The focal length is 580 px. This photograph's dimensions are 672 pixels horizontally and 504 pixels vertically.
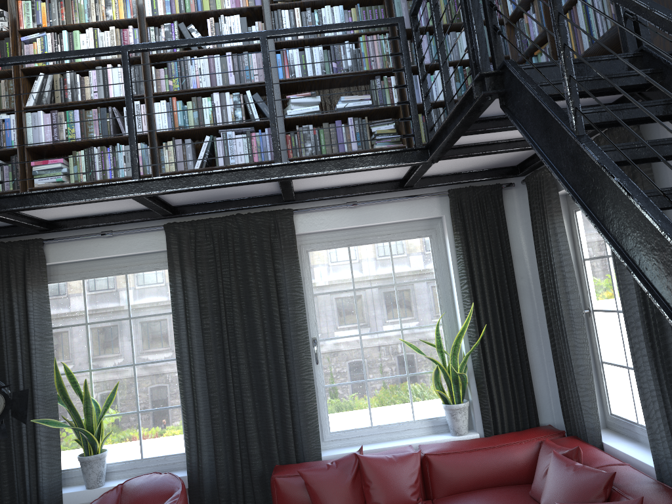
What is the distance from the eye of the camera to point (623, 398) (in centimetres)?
368

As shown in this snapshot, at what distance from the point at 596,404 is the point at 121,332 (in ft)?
10.9

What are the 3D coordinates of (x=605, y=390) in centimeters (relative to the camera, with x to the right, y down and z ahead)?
(178, 107, 384)

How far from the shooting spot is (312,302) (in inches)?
173

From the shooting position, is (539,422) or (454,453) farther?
(539,422)

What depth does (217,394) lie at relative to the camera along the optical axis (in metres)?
4.07

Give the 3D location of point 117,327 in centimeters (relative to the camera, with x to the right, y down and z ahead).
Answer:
(-163, 74, 434)

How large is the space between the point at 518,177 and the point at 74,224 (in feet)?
10.9

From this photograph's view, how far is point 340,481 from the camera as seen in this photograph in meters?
3.58

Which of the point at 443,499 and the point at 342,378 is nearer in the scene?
the point at 443,499

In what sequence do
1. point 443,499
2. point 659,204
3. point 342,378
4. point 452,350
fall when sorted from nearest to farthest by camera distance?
point 659,204, point 443,499, point 452,350, point 342,378

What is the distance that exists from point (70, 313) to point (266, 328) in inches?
58.9

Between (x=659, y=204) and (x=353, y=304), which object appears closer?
(x=659, y=204)

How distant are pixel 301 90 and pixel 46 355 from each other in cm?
264

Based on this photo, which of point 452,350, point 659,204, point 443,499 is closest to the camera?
point 659,204

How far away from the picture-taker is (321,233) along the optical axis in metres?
4.46

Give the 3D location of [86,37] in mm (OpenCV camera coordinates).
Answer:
(-1784, -1368, 4166)

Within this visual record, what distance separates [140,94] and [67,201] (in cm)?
112

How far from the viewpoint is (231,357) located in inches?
162

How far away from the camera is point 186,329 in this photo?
162 inches

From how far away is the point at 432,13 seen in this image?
301 cm

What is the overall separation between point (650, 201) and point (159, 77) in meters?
3.53

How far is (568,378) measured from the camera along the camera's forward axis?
3.84 m
